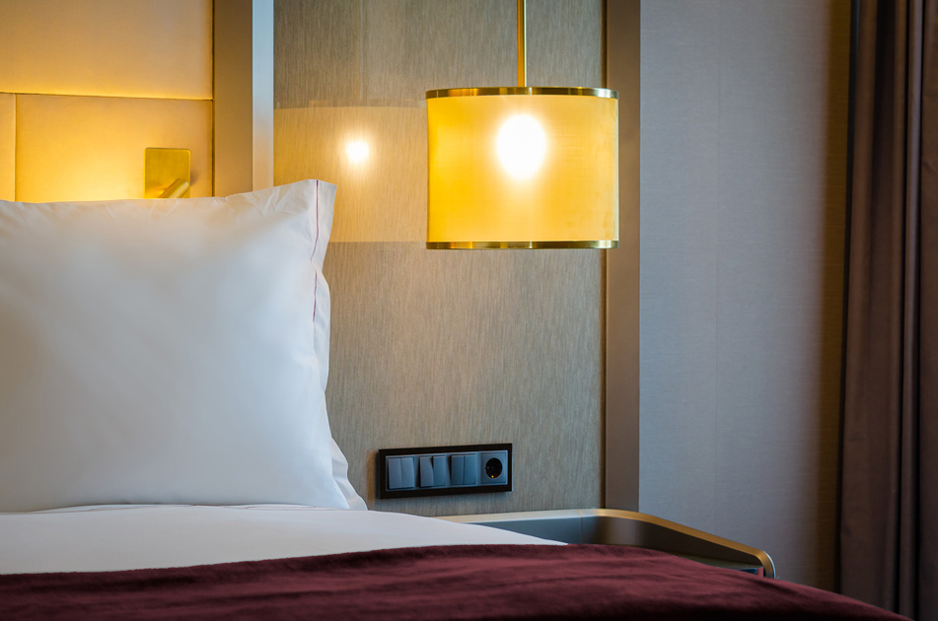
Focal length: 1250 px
How broad is the cylindrical lampshade in m? Format: JSON

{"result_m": 0.28}

Work out how long the lamp shade brass rim at x=524, y=91 is. [m] Format: JSON

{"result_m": 0.28}

